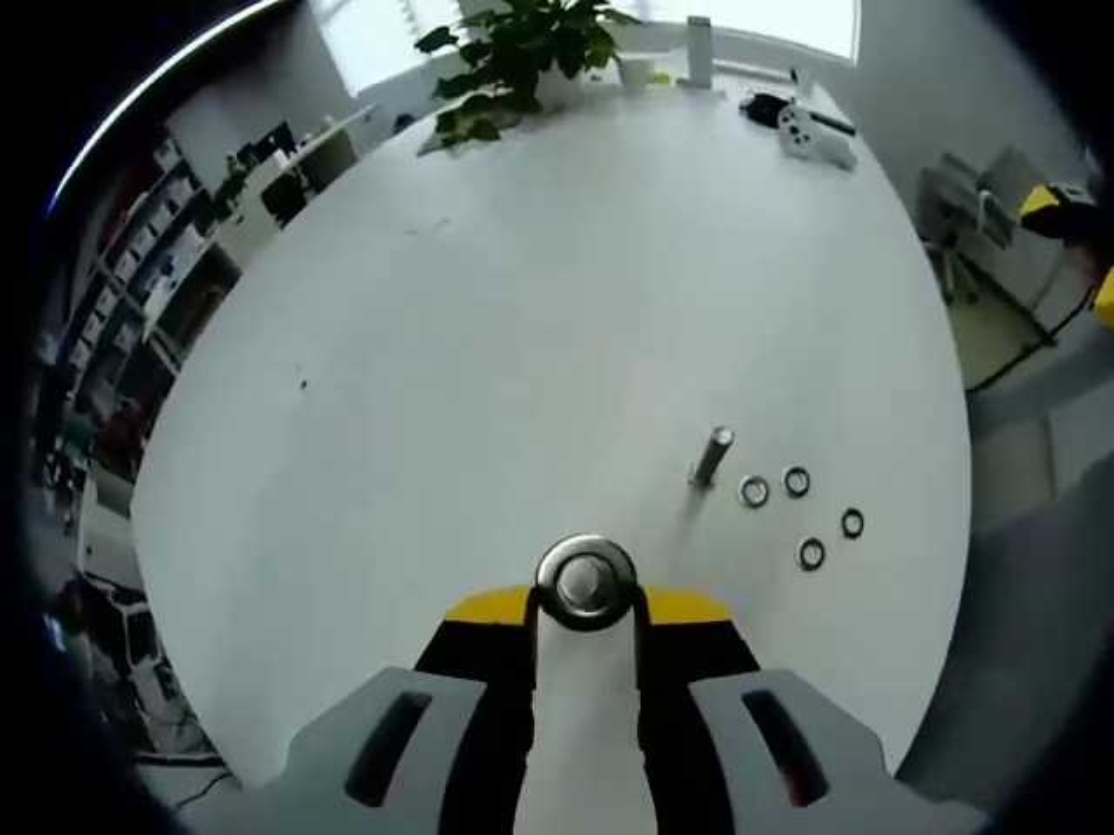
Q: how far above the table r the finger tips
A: I'd estimate 7.3 centimetres.
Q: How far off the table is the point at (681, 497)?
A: Its height is 0.0 centimetres.
